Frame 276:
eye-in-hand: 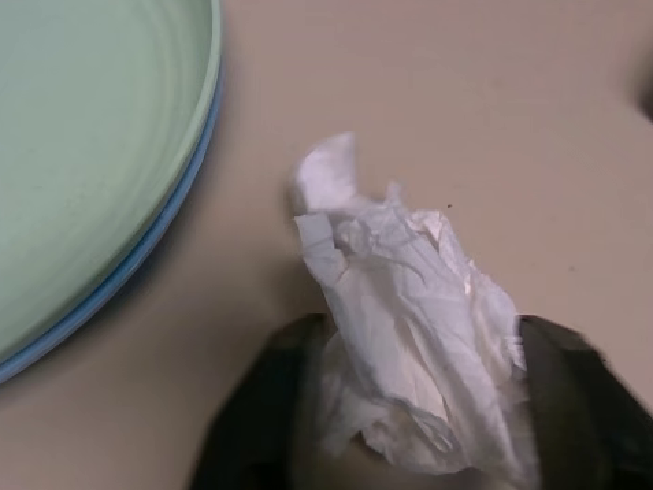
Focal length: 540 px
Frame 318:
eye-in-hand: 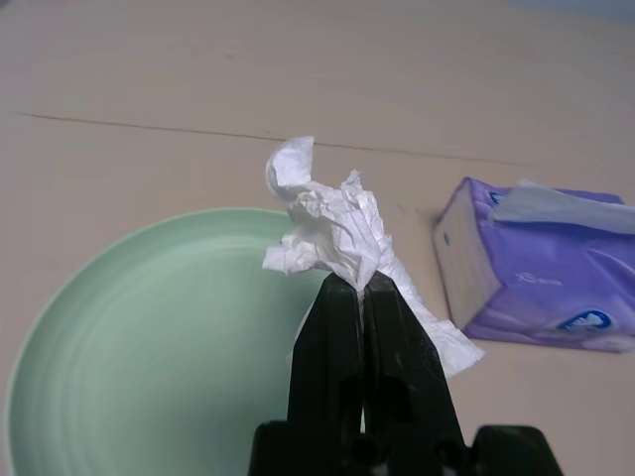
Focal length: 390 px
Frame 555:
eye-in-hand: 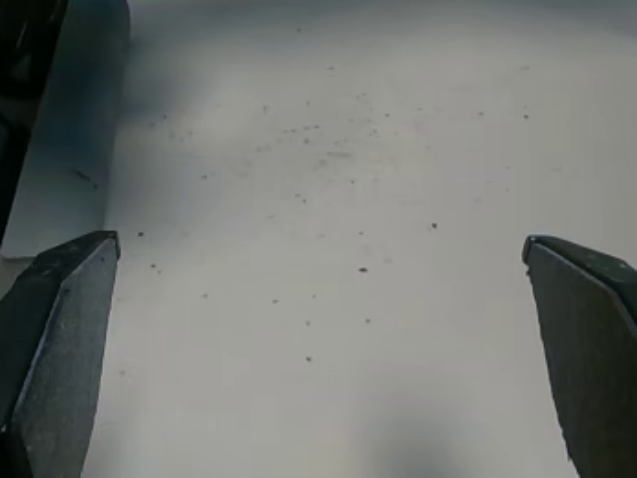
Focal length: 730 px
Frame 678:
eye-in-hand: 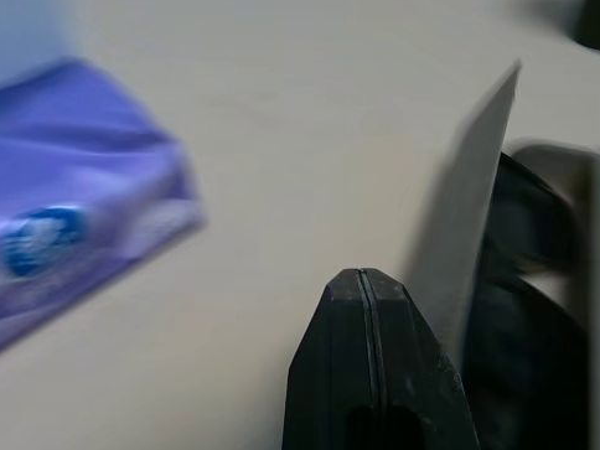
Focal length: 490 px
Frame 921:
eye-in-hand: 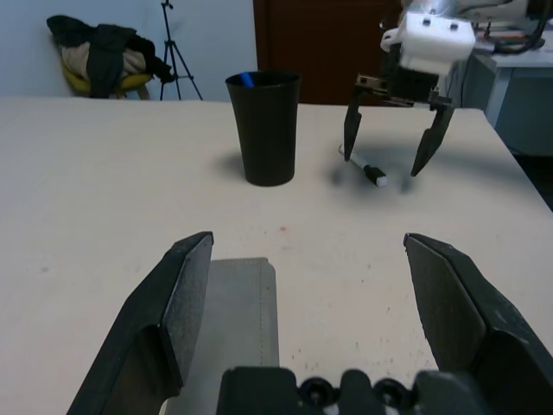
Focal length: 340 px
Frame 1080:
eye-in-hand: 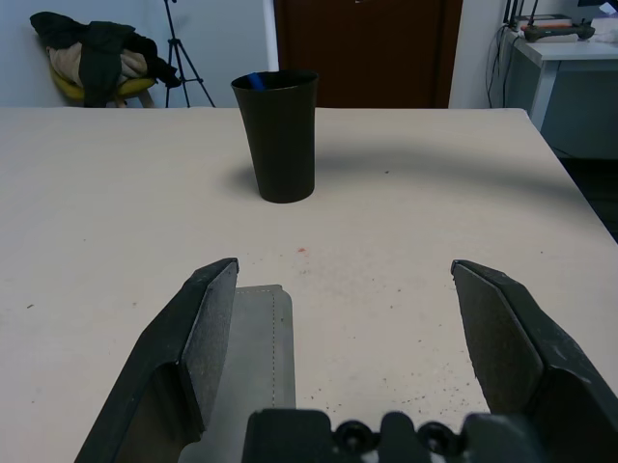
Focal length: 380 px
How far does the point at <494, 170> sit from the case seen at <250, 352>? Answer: Roughly 345 millimeters in a straight line.
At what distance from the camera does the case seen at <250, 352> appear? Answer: About 202 millimeters.
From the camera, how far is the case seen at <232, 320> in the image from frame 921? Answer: It's roughly 203 millimeters from the lens.
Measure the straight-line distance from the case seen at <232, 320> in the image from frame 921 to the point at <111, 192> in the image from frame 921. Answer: Straight line: 278 millimeters.
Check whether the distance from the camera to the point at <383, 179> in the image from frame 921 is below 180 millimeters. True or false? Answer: False.
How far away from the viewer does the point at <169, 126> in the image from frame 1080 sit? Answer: Roughly 635 millimeters.
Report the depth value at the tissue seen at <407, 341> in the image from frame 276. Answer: Approximately 101 millimeters.
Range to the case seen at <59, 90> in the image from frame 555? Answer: Close to 223 millimeters.
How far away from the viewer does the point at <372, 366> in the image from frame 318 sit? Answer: The depth is 85 millimeters.
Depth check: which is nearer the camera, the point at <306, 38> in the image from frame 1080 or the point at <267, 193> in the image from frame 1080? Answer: The point at <267, 193> in the image from frame 1080 is closer.
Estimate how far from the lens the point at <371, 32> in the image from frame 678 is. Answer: 354 millimeters, roughly.
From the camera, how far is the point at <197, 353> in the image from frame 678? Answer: Close to 171 millimeters.
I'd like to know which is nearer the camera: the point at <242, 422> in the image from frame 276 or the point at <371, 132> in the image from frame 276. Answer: The closer one is the point at <242, 422> in the image from frame 276.
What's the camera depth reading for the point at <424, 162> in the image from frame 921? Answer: It's 333 millimeters away.
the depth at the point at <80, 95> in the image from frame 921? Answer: It's 1622 millimeters away.
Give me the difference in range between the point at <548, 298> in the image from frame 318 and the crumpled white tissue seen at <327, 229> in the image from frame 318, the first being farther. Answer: The gap is 97 millimeters.
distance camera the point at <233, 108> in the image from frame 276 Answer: About 169 millimeters from the camera.
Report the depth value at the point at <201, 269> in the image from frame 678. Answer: It's about 199 millimeters away.
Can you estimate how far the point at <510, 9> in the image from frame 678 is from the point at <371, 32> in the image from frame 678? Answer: I'd say 117 millimeters.
